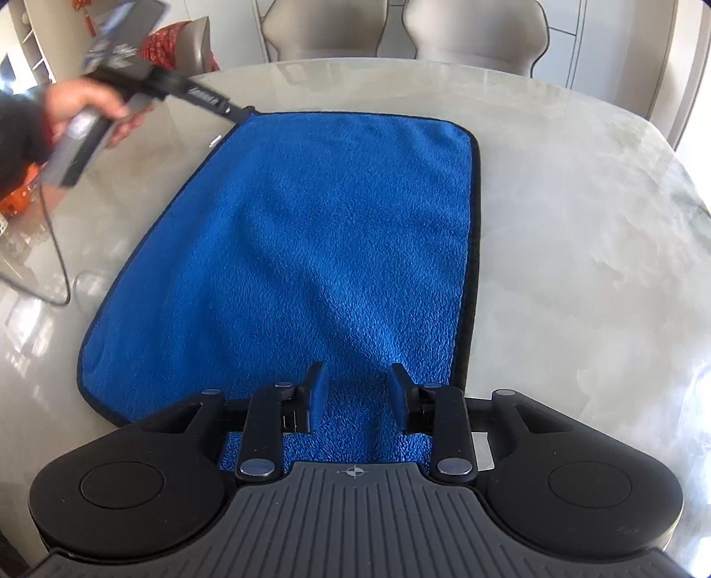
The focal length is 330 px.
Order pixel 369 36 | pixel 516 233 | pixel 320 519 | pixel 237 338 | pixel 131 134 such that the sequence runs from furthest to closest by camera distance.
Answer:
pixel 369 36 > pixel 131 134 > pixel 516 233 > pixel 237 338 > pixel 320 519

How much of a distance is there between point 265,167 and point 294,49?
0.99m

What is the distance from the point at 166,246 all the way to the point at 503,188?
0.29 metres

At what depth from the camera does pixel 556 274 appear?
199 millimetres

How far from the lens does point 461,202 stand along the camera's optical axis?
9.30 inches

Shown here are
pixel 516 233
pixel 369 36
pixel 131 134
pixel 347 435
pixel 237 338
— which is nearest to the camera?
pixel 347 435

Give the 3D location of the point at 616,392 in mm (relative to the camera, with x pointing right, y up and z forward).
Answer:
(155, -57, 148)

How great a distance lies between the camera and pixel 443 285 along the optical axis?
19.9cm

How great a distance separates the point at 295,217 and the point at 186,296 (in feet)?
0.33

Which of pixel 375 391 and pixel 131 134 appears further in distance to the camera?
pixel 131 134

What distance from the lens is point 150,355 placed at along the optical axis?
18.7 centimetres

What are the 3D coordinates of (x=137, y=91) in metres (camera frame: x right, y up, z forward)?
(-0.216, 0.200, 0.223)

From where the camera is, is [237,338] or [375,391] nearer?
[375,391]

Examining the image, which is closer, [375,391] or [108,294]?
[375,391]

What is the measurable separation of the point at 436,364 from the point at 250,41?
154.9 centimetres

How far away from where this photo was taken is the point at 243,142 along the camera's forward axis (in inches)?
12.70

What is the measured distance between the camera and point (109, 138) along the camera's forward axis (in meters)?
0.24

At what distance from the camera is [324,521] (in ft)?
0.15

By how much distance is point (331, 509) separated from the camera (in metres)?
0.05

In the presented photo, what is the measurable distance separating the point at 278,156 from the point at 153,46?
1113mm

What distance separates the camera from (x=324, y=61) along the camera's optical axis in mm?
493

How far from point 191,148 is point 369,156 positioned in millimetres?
248

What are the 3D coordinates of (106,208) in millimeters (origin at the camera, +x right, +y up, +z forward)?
(-314, 110, 314)
